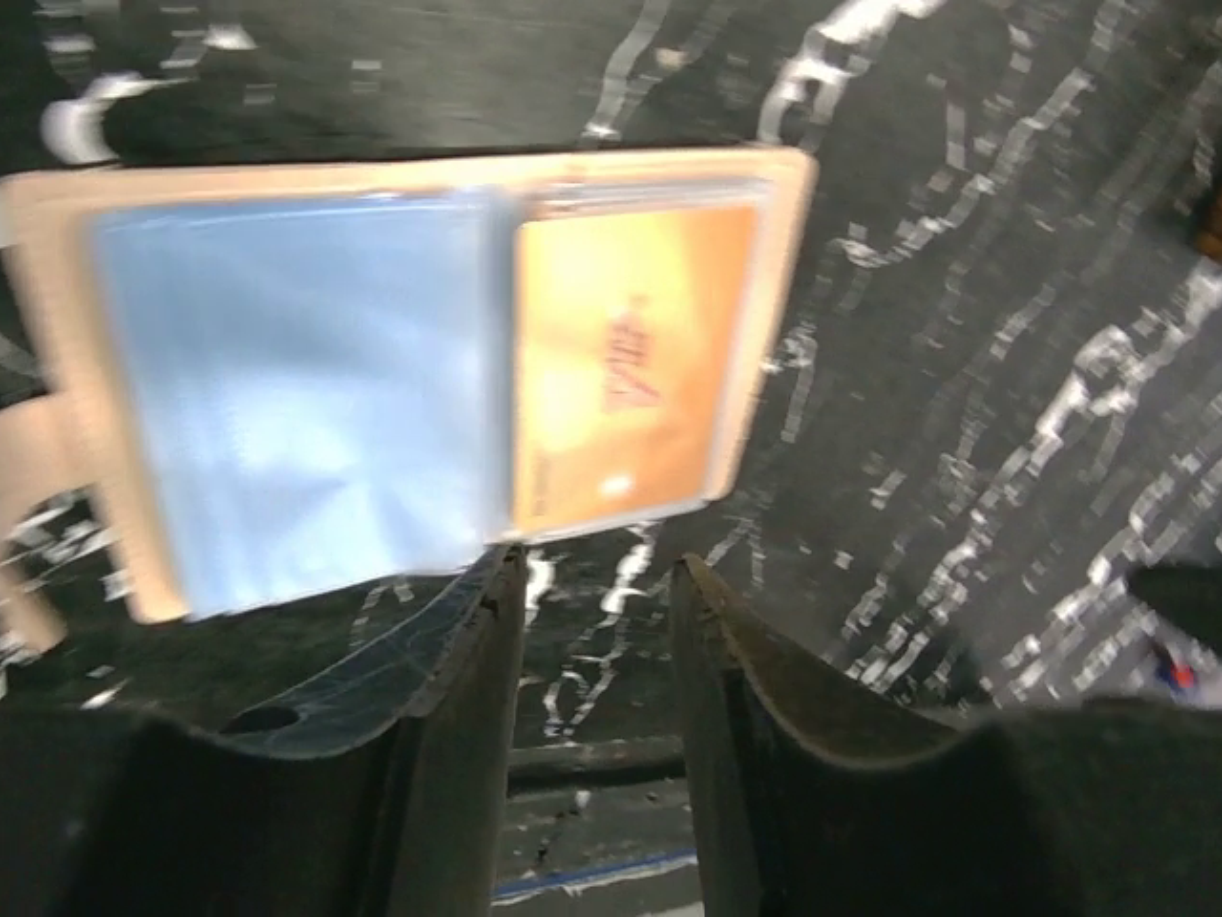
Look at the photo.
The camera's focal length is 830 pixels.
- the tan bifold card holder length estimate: 0.168 m
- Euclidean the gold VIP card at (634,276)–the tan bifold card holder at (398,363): 0.055 m
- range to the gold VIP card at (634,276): 0.182 m
